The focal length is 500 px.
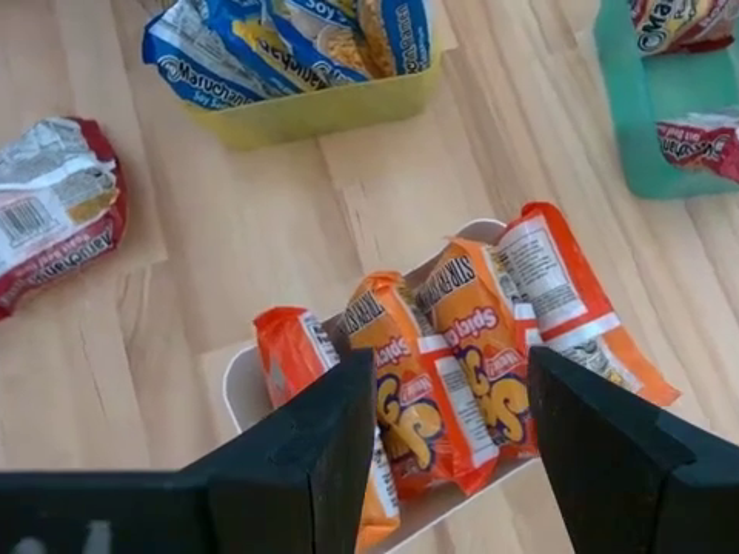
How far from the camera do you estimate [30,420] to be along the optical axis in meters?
0.38

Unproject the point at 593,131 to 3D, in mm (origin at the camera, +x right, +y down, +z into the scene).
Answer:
(181, -118, 390)

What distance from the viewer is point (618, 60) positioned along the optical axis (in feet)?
1.20

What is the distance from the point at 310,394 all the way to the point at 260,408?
23.1 cm

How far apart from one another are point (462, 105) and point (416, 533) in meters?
0.32

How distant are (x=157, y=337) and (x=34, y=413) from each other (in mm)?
100

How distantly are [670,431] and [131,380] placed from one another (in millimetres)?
382

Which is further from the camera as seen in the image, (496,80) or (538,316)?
(496,80)

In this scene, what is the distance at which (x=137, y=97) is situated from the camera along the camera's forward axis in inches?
17.04

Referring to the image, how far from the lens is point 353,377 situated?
8.9 centimetres

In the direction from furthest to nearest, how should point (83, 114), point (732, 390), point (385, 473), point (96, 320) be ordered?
point (83, 114) → point (96, 320) → point (732, 390) → point (385, 473)

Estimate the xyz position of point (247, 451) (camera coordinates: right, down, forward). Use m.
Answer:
(-0.015, 0.022, 0.063)

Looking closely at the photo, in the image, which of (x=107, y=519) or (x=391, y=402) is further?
(x=391, y=402)

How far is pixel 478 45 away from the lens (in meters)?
0.42

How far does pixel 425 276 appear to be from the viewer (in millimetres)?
309

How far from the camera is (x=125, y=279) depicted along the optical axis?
39.6 cm

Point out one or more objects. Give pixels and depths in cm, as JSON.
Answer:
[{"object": "yellow tray", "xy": [336, 108], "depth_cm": 37.0}]

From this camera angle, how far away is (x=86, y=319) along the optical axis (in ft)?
1.28
